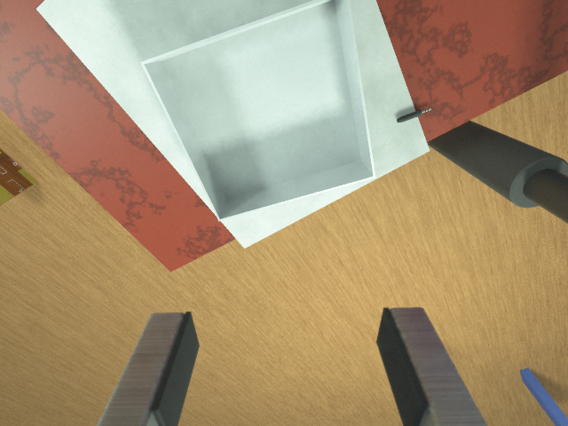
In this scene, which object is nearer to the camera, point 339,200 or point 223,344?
point 339,200

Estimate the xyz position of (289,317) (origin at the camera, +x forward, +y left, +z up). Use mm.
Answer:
(2038, -40, -729)

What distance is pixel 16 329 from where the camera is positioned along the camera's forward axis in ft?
6.579

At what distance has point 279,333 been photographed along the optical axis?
6.964ft

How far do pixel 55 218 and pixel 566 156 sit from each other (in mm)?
2693

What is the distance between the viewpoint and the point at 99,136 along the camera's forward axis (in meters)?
0.420

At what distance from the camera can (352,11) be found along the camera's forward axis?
353 millimetres

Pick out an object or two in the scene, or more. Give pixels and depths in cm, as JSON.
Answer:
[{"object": "plug", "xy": [412, 115], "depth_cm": 41.2}, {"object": "bin", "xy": [270, 107], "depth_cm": 40.4}]

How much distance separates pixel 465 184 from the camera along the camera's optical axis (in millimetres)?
1549

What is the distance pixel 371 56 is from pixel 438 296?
201.6cm

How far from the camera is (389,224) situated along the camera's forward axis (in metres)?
1.663

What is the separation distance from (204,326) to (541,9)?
217.8 cm

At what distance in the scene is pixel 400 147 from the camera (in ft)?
1.456

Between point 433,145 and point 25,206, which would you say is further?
point 25,206

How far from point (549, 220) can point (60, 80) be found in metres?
2.262

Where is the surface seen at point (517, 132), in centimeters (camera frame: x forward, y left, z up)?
(141.4, -113.4, 39.0)

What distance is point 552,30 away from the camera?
0.372m

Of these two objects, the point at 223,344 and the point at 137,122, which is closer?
the point at 137,122
